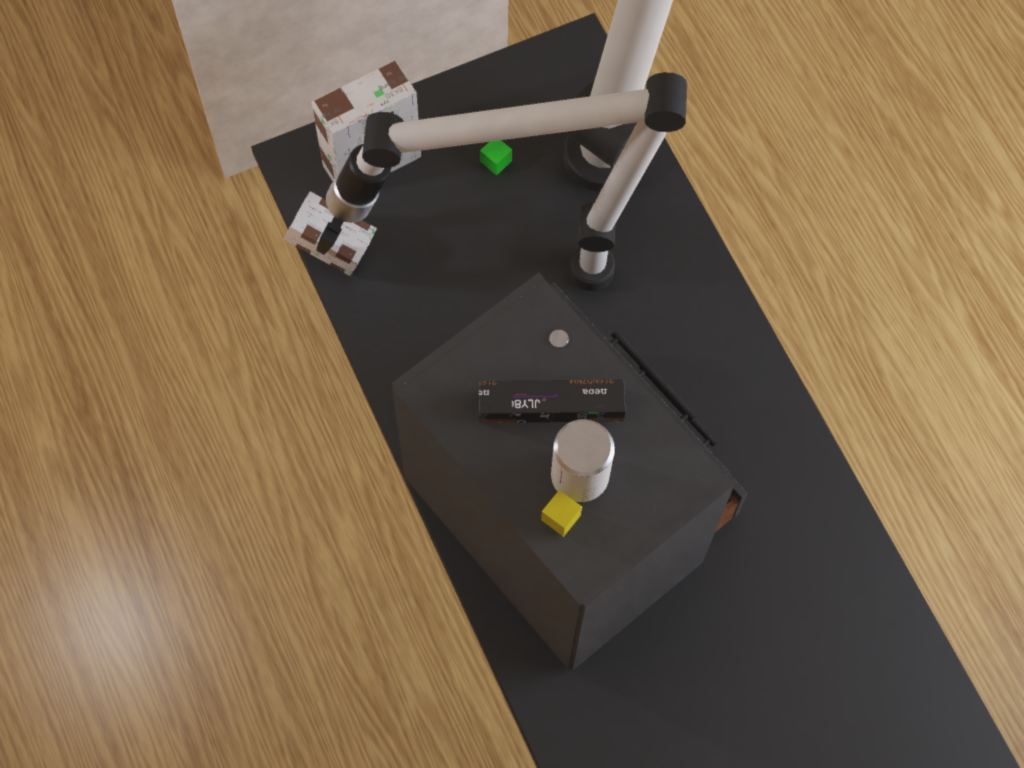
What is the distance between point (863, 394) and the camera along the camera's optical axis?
341.0 centimetres

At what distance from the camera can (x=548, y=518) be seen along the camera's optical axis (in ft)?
7.135

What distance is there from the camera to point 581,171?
9.050 ft

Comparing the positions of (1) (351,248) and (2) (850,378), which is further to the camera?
(2) (850,378)

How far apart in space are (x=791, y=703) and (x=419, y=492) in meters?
0.620

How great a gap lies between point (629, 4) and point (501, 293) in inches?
20.03

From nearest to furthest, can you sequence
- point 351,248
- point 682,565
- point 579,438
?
point 579,438 < point 682,565 < point 351,248

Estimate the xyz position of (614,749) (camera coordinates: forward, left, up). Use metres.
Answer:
(2.454, -0.145, -0.516)

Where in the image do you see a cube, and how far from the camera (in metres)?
[496, 156], 2.765 metres

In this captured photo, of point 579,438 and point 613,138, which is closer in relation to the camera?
point 579,438

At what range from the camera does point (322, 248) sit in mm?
2591

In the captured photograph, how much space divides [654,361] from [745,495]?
0.299 meters

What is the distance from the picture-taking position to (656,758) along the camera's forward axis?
2.449 metres

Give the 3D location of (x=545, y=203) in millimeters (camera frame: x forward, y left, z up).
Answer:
(2776, -54, 288)

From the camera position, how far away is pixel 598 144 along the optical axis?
2.675 meters

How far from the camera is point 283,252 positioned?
138.24 inches

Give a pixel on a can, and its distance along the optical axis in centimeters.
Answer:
[582,460], 211.6 centimeters

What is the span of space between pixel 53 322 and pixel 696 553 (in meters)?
1.580

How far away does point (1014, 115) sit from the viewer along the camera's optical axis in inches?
143.69
